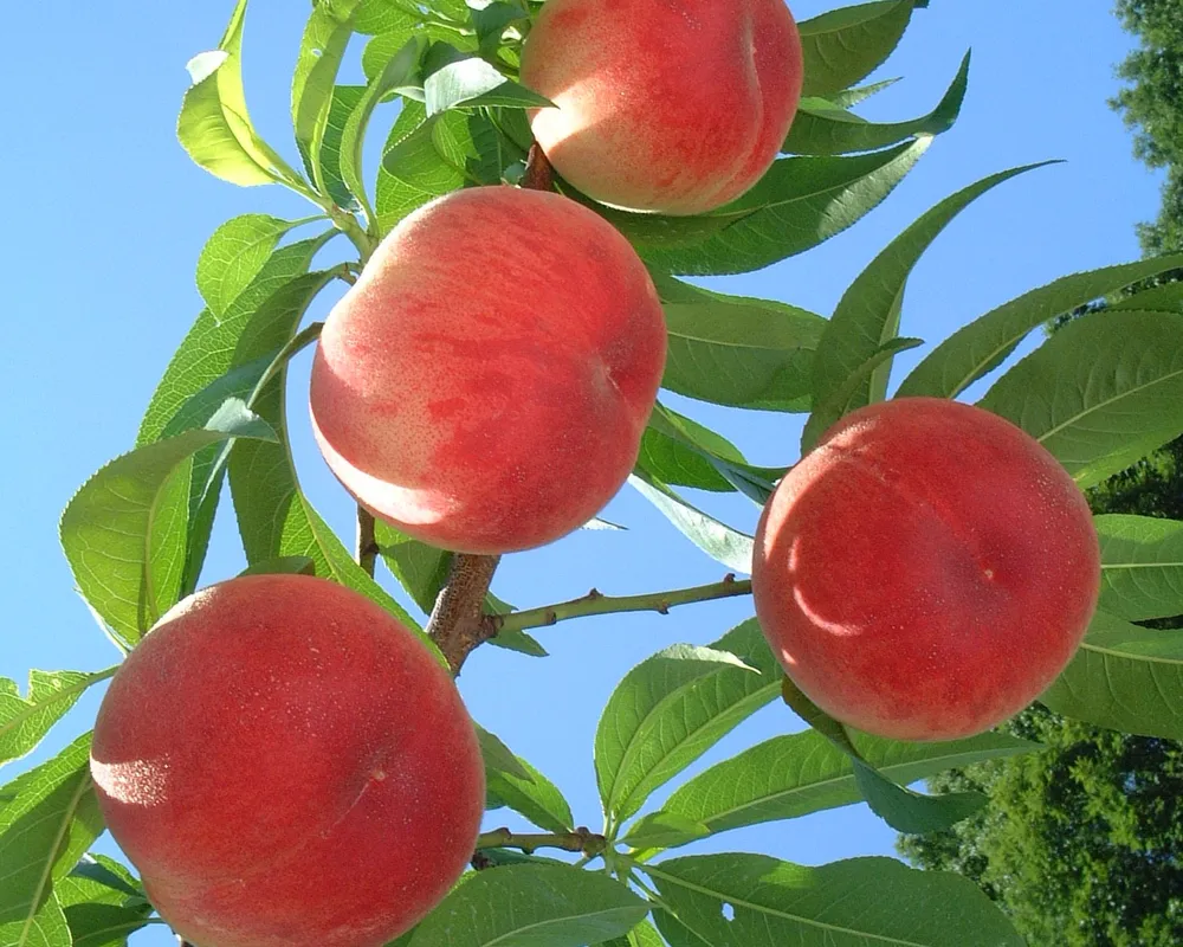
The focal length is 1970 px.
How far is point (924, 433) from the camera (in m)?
0.390
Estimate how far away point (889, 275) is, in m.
0.426
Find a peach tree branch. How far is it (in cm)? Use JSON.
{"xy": [620, 604], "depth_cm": 43.4}
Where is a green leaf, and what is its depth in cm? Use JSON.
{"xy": [819, 775], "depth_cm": 48.6}
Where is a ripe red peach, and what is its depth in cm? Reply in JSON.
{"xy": [491, 372], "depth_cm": 36.5}
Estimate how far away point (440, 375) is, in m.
0.364
